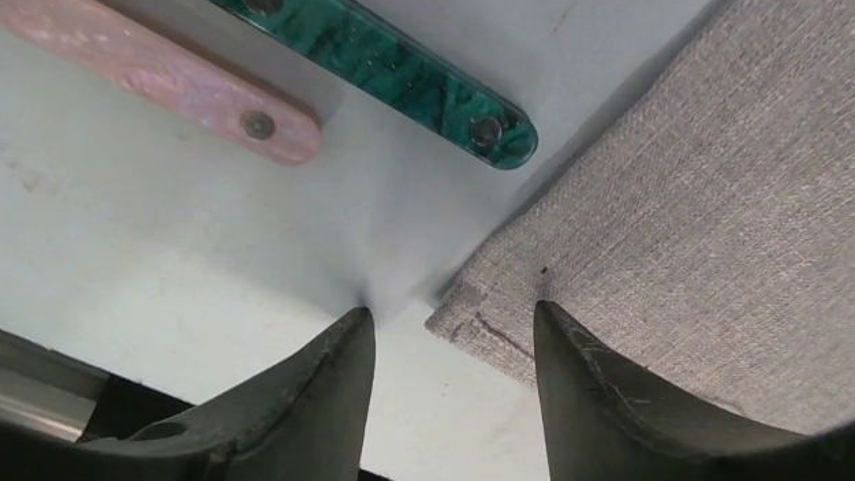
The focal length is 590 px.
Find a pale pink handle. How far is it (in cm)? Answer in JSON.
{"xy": [25, 2], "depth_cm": 9.3}
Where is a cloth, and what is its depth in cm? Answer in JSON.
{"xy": [776, 237], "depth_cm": 14.9}
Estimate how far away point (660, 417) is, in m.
0.077
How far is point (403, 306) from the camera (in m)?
0.150
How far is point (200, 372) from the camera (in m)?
0.158
